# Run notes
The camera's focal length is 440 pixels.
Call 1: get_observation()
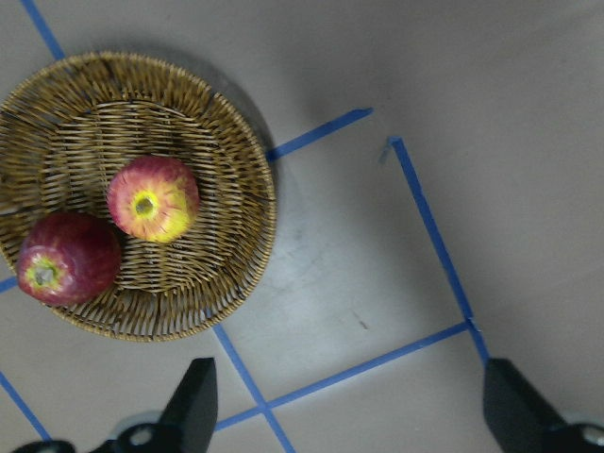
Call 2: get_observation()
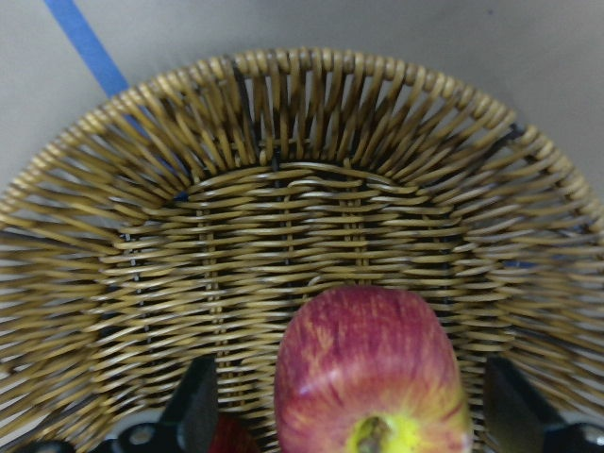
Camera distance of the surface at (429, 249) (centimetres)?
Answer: approximately 17.1 cm
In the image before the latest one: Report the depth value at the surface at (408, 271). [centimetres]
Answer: approximately 42.8 cm
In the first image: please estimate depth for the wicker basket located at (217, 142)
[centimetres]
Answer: approximately 38.9 cm
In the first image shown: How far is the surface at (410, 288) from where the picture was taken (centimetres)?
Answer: approximately 43.3 cm
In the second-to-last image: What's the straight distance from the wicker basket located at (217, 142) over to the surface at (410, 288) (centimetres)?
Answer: approximately 23.2 cm
